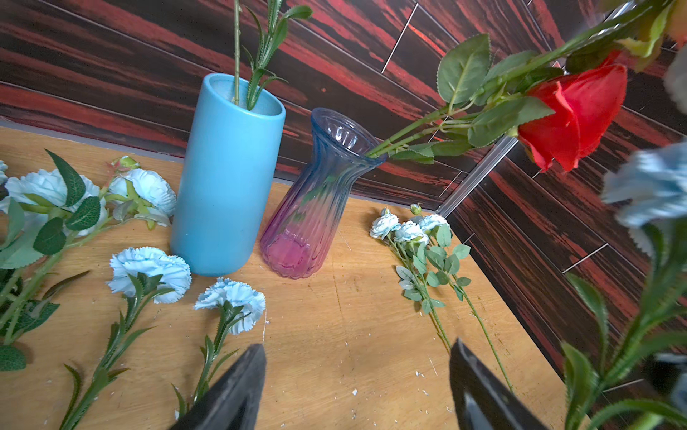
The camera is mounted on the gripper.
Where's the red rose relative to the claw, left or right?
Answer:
right
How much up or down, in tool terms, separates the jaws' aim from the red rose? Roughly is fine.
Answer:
up: 0.07 m
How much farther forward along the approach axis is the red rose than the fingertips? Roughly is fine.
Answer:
0.10 m
